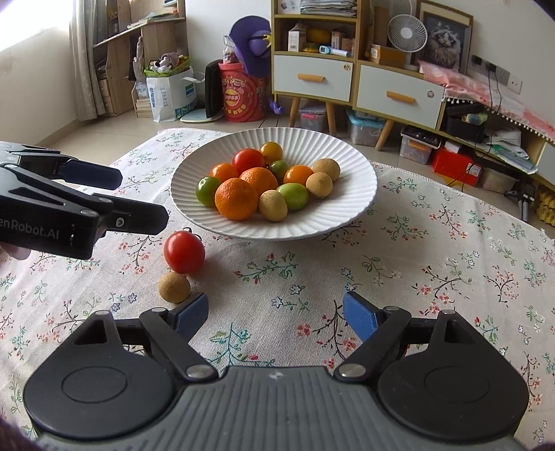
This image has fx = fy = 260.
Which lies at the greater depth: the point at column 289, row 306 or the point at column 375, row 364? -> point at column 289, row 306
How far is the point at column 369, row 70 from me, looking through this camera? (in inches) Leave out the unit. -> 32.1
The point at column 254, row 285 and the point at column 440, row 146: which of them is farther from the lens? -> point at column 440, row 146
